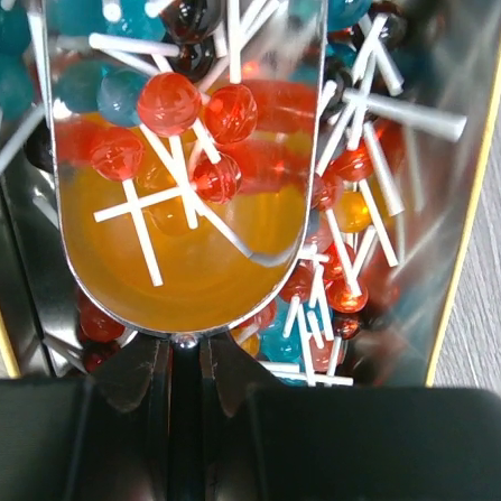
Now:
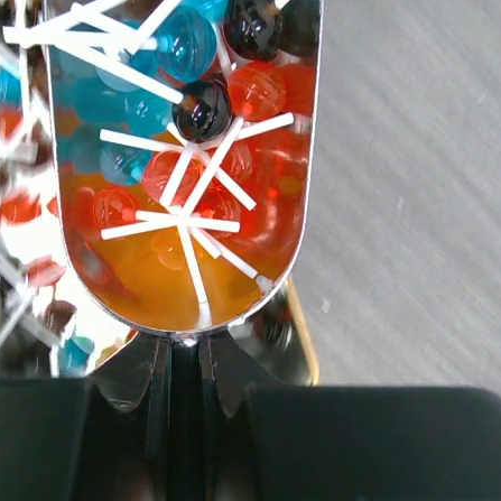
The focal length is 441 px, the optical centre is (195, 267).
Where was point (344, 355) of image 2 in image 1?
hidden
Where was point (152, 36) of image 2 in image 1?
out of view
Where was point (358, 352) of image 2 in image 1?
hidden
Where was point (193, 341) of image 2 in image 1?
moved
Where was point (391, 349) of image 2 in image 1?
hidden
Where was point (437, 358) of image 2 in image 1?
hidden
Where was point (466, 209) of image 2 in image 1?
out of view
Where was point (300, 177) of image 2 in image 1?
moved
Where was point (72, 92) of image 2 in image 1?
moved
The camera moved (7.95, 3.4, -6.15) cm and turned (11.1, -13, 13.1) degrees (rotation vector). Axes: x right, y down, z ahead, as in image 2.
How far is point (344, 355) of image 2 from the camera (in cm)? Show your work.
In image 1: hidden, so can't triangulate
Depth by eye: about 23.0 cm
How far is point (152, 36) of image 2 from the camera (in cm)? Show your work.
In image 1: out of view, so can't triangulate
Depth by eye: about 9.6 cm
